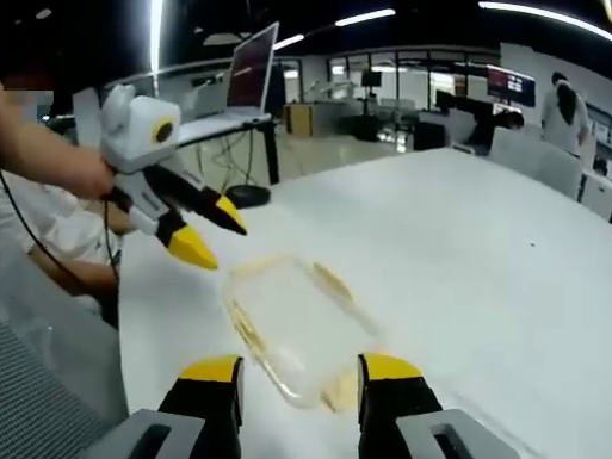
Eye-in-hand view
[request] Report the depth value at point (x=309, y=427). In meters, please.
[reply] about 0.148 m
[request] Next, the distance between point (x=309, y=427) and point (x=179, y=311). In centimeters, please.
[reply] about 19.0 cm
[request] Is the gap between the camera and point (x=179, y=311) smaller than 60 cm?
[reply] yes
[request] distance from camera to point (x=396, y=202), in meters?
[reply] about 0.475 m
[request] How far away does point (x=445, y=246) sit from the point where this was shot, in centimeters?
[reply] about 34.0 cm
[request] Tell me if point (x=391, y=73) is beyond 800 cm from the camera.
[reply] no
